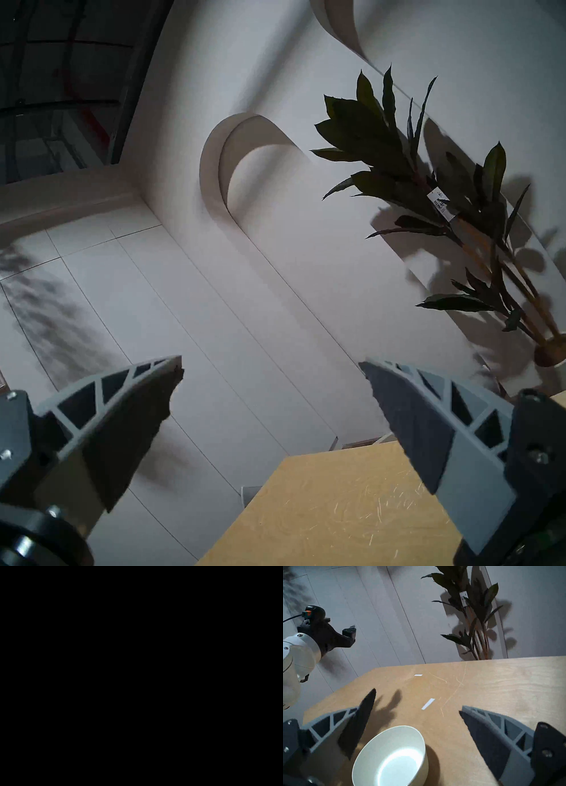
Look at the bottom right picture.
| distance camera to the cream-white bowl at (x=390, y=765) | 21.8 cm |
| distance camera to the wooden table at (x=508, y=685) | 28.6 cm |
| distance camera to pixel (x=471, y=636) | 120.1 cm |
| distance camera to pixel (x=383, y=774) | 20.6 cm |
| distance camera to pixel (x=531, y=597) | 103.8 cm |
